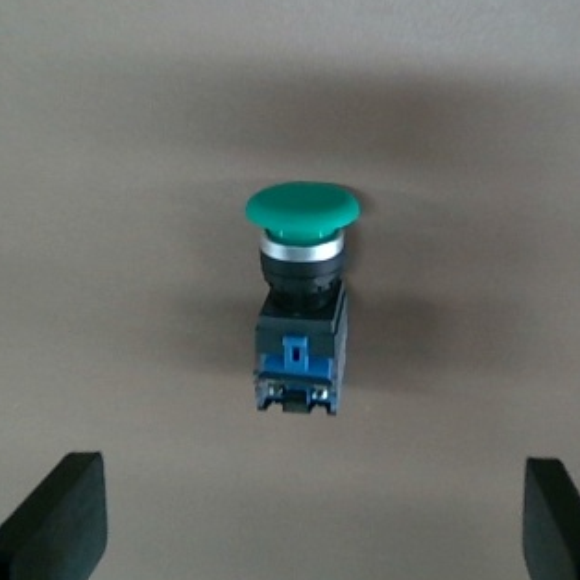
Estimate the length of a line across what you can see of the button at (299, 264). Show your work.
True size ≈ 8.2 cm
Opposite edges: (291, 410), (305, 183)
Size in pixels = √((305 - 291)² + (410 - 183)²) = 227 px
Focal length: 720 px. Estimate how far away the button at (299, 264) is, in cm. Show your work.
Distance from the camera = focal length · true size / size in pixels = 720 · 8.2 / 227 = 26.0 cm
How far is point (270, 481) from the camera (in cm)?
30.5
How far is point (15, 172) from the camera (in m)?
0.27
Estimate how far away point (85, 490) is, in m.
0.14
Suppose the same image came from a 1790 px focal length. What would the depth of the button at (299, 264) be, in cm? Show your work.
Distance from the camera = focal length · true size / size in pixels = 1790 · 8.2 / 227 = 64.7 cm
